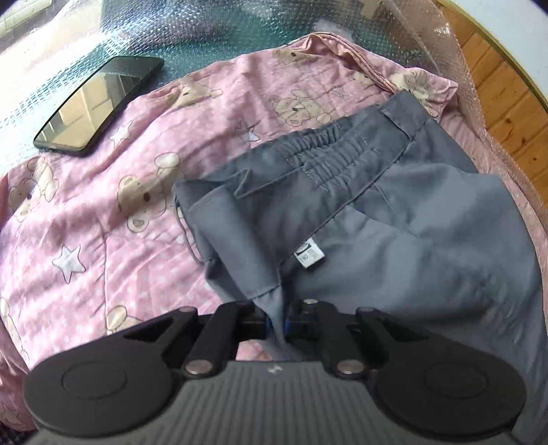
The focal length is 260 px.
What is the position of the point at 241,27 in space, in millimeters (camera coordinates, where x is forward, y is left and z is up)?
(318, 55, 329)

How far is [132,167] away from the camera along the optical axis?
0.17 metres

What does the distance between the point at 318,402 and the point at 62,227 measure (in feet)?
0.66

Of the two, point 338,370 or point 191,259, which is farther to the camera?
point 191,259

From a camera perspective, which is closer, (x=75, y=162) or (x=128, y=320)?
(x=128, y=320)

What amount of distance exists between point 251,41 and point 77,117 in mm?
277

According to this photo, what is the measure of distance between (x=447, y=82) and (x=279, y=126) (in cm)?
41.9

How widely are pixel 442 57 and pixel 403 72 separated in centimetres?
15.2

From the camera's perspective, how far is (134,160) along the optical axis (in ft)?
0.59

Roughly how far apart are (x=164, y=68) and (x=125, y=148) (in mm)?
147

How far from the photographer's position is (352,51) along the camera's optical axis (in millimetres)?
321

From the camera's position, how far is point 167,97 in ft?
0.72

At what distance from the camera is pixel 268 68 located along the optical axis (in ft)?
0.93

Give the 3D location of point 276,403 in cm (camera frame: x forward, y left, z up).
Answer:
(4.7, 0.0, -3.8)

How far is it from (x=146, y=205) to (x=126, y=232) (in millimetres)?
26

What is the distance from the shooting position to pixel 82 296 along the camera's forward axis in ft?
0.45

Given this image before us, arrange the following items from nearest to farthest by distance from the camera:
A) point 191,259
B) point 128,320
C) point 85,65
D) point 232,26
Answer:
point 128,320 < point 191,259 < point 85,65 < point 232,26

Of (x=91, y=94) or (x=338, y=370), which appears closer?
(x=338, y=370)

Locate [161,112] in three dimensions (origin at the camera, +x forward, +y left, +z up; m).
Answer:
(0.211, 0.111, 0.114)

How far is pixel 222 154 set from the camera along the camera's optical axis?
0.663ft

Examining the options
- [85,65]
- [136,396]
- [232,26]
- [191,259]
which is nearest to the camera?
[136,396]

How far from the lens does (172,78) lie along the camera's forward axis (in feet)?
0.81

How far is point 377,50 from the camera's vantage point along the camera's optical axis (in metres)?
0.39
